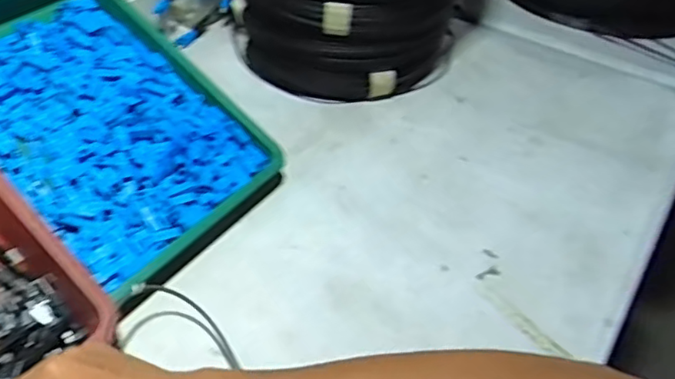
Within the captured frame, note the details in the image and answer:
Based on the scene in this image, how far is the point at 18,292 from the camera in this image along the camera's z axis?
0.444 meters

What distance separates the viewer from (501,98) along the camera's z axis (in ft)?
2.423

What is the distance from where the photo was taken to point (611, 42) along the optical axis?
878 millimetres

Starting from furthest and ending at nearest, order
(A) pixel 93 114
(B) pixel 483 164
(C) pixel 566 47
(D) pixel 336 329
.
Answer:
(C) pixel 566 47, (B) pixel 483 164, (A) pixel 93 114, (D) pixel 336 329

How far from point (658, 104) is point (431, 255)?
397mm

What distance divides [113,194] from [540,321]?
1.186 ft

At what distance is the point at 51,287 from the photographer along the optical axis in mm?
451

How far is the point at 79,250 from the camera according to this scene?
0.481 m

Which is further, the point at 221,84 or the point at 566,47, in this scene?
the point at 566,47

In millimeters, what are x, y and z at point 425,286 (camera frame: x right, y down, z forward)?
(70, 78, 532)

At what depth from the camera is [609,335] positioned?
0.515m

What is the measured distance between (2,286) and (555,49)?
28.21 inches

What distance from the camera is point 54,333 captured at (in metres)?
0.437

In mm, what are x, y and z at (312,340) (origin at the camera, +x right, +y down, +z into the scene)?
(-21, 115, 485)

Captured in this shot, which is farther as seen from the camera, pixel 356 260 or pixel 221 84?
pixel 221 84

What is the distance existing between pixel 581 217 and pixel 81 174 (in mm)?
461

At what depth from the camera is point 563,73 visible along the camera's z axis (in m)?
0.793

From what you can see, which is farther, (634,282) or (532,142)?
(532,142)

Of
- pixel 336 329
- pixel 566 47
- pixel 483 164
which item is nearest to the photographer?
pixel 336 329

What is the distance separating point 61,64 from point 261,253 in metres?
0.269

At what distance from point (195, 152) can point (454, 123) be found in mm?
292

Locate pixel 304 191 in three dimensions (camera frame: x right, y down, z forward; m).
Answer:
(-0.034, 0.001, 0.597)

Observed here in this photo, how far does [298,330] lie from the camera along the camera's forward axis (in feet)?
1.615
